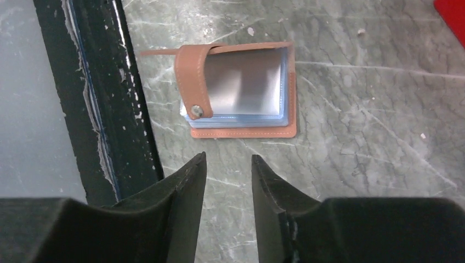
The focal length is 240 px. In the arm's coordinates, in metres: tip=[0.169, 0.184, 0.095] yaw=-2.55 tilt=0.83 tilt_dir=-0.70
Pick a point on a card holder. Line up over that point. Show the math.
Card holder: pixel (275, 114)
Where the gripper would land: (258, 142)
Offset right in the picture ≈ 0.018 m
Offset up in the picture ≈ 0.027 m
Picture right, in the arm's axes = (cos(yaw), sin(yaw)) = (cos(-2.55), sin(-2.55)) = (-0.830, -0.558)
Picture up, in the arm's axes = (-sin(yaw), cos(yaw)) = (0.558, -0.830)
Move = offset right * picture right + offset up * picture up = 0.018 * (-0.830, -0.558) + 0.027 * (0.558, -0.830) = (0.000, -0.032) m
New position = tip + move = (0.169, 0.184) + (0.000, -0.032) = (0.169, 0.152) m
Length of the move = sqrt(0.000^2 + (-0.032)^2) = 0.032 m
Already lined up (within 0.02 m)? 0.032 >= 0.02, so no
